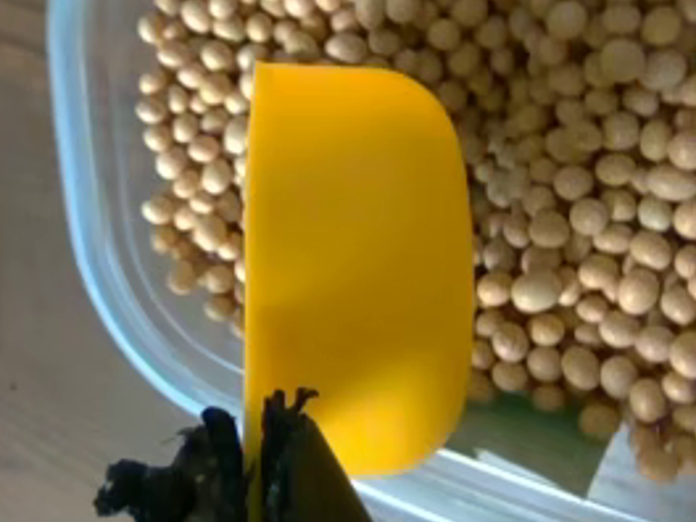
What is the distance between the camera and the bright yellow scoop @ [354, 296] (m)?
0.116 meters

What is the distance between the camera and pixel [391, 1] (m)?
0.156 meters

What is the distance between the camera and the beans @ [657, 112] (m)?
0.149 meters

What is the distance between the camera and pixel [191, 317] (m)?
0.191 meters

What is the distance between the camera and pixel [143, 402] (m)?
0.314 meters

What is the distance between the camera and pixel [483, 112] (m)?
0.159 meters

